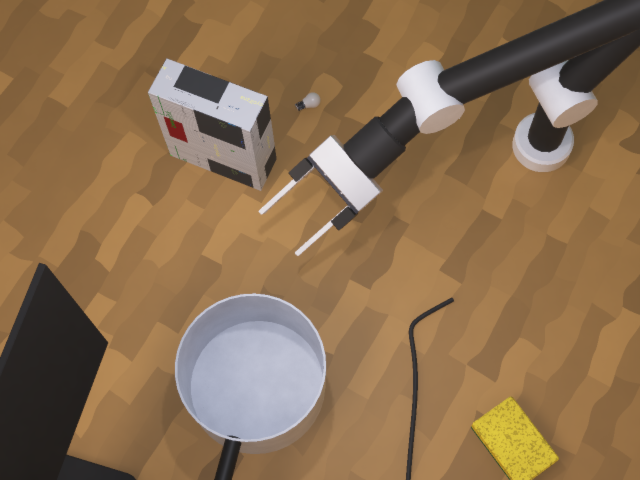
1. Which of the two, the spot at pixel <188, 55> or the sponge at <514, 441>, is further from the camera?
The spot at pixel <188, 55>
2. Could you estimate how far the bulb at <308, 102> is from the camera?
1.64 m
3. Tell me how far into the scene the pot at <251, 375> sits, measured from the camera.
1.50 m
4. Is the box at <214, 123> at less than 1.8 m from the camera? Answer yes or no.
Yes
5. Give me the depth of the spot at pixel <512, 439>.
1.44 m
